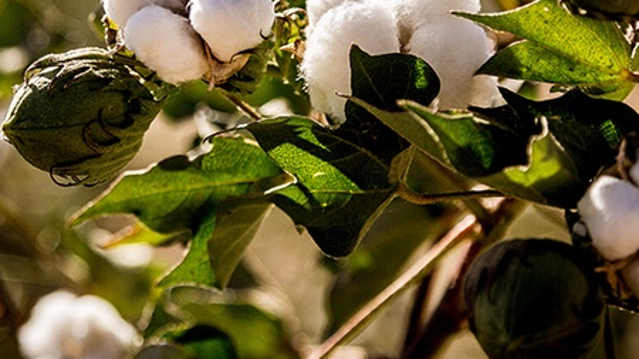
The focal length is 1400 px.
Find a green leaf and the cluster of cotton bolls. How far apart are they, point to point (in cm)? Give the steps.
Green leaf: pixel (560, 48), depth ≈ 36.4 cm
Cluster of cotton bolls: pixel (396, 30), depth ≈ 37.4 cm
Gap across the image ≈ 4.1 cm
Depth gap = 37.4 − 36.4 = 1.0 cm
Straight-line distance = √(gap across the image² + depth gap²) = √(4.1² + 1.0²) = 4.2 cm
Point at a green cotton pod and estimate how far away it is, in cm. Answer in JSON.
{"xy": [81, 114], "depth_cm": 37.2}
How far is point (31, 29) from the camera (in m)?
0.629
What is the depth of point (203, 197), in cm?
41.3
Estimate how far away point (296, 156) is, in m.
0.368
